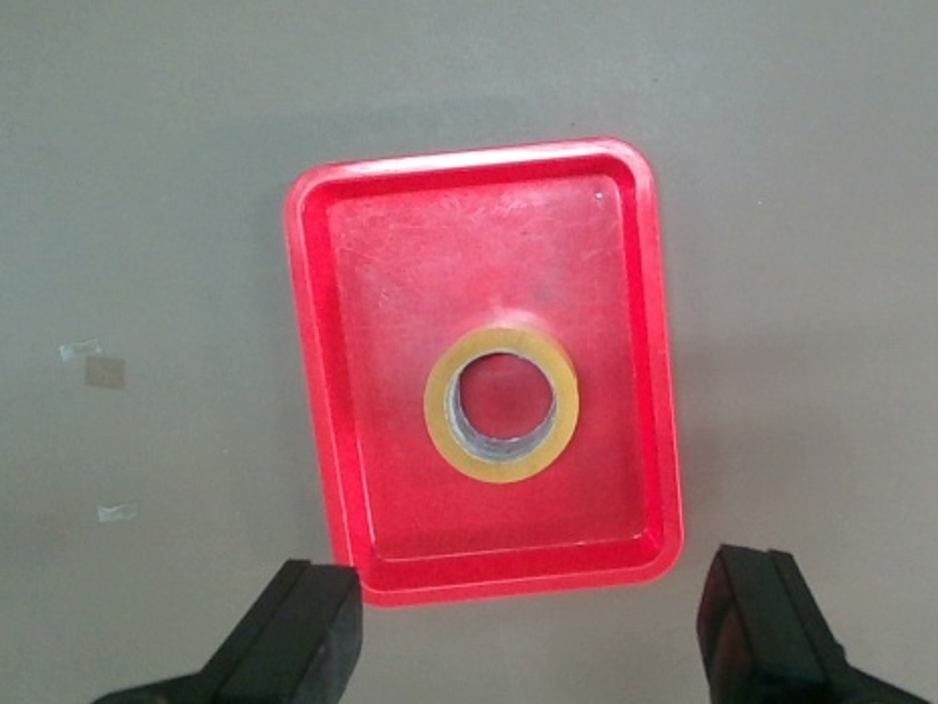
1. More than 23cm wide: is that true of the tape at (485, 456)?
Nope.
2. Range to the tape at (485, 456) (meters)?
It's about 0.581m away.
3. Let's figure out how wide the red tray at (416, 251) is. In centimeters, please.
About 26.6cm, judging by the image.
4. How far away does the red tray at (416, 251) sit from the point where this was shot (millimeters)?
586mm from the camera.
